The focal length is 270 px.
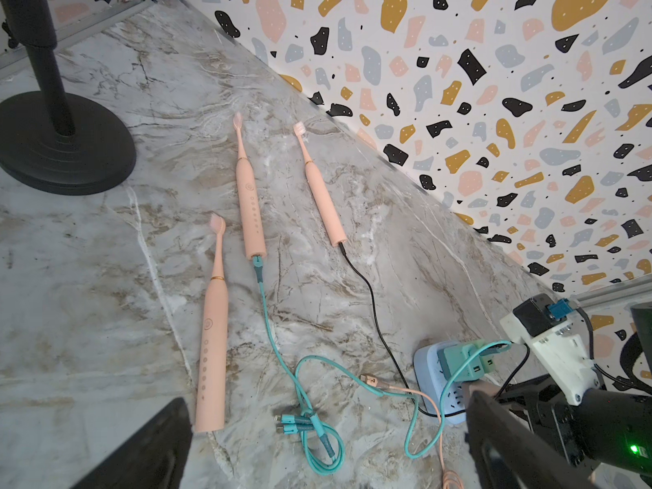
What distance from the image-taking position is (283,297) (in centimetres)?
34.2

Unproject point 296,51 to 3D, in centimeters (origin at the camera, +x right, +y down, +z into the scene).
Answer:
(-5.6, -33.5, 52.1)

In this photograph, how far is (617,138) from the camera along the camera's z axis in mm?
490

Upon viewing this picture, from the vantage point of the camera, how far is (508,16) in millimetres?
419

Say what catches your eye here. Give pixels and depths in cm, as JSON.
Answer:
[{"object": "uncabled toothbrush", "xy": [213, 338], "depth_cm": 26.4}]

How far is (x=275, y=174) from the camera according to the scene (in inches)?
16.57

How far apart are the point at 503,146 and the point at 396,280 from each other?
34.6 cm

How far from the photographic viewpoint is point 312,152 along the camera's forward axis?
0.48 meters

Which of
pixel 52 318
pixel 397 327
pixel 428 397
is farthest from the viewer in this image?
pixel 397 327

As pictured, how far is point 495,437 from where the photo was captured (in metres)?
0.08

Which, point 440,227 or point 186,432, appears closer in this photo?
point 186,432

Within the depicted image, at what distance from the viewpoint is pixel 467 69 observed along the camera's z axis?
476mm

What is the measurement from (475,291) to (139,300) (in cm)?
56.7

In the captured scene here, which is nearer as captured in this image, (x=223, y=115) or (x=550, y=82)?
(x=223, y=115)

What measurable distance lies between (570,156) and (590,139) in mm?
36

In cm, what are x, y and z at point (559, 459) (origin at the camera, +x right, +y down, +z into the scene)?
(5.5, 4.7, 6.3)

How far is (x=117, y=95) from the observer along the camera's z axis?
0.35 meters

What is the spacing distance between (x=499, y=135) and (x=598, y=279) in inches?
19.44
